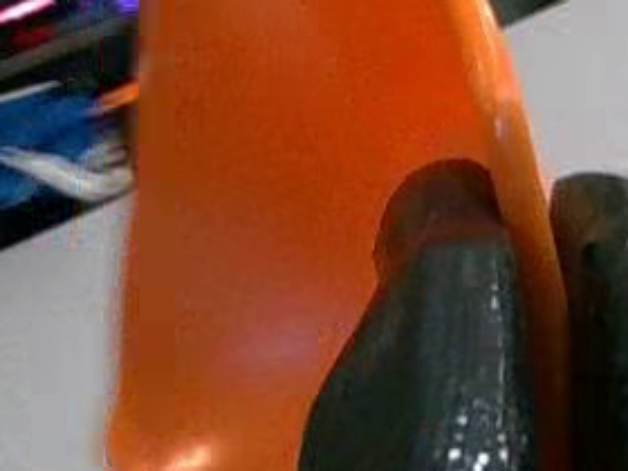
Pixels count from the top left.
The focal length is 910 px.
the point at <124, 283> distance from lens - 22 cm
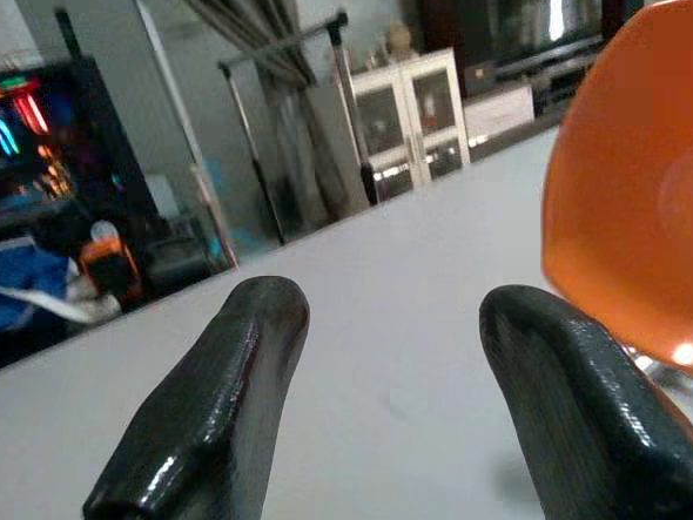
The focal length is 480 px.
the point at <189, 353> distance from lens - 7 cm
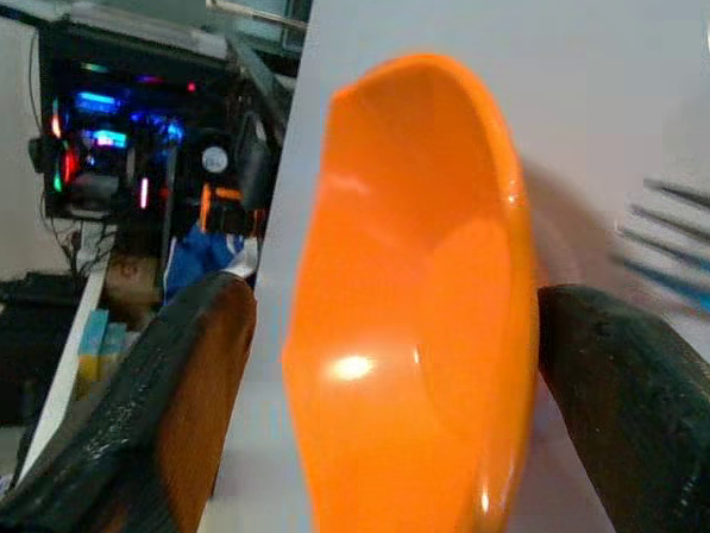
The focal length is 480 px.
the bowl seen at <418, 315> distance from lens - 21 cm
